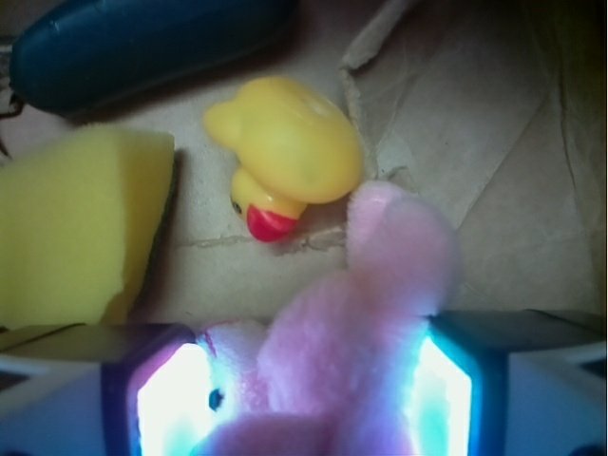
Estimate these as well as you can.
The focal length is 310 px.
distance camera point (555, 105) It's 9.0 centimetres away.
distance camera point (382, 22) It's 9.4 centimetres away.
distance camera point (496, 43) It's 9.2 centimetres away.
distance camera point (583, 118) It's 8.8 centimetres away.
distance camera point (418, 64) It's 9.4 centimetres away.
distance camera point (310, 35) It's 9.8 centimetres away.
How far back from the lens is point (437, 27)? Around 9.4 centimetres.
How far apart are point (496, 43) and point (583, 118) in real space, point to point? Best guess: 3.7 centimetres.
